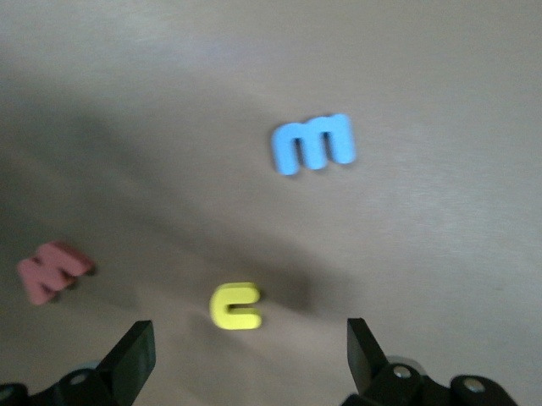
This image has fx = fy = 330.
Operator: What is the forward (approach-axis) distance from the jaw tips to the yellow c-shaped letter at (230,296)?
Robot: Approx. 0.7 cm.
Operator: Is the yellow c-shaped letter at (230,296) left or right of the gripper, and by how much?
Robot: About 1.1 cm to the left.
Operator: In the gripper's camera frame: up or down to point at the yellow c-shaped letter at (230,296)?
Robot: Nudge it up.
